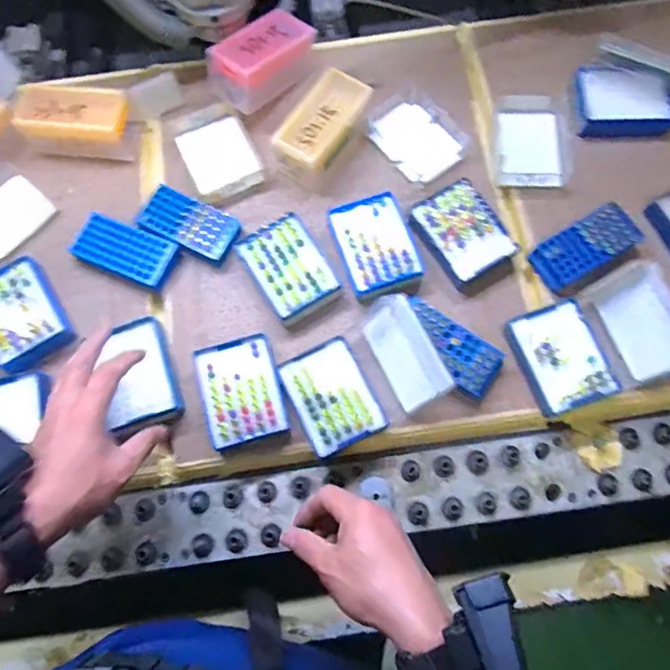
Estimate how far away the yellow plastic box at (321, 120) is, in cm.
61.8
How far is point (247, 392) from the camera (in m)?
0.521
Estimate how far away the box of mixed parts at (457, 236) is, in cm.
58.6
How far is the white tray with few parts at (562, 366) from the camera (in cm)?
54.8
